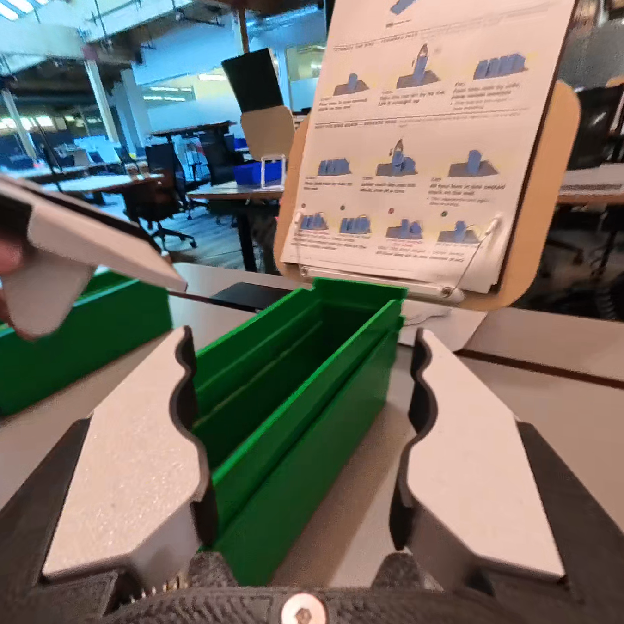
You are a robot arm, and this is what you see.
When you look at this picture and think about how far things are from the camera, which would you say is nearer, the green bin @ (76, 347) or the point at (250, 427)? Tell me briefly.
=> Should be the point at (250, 427).
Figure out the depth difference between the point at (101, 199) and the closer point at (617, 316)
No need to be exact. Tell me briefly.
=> 96 in, approximately.
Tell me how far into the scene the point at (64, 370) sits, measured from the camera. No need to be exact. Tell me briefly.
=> 19 in or so.
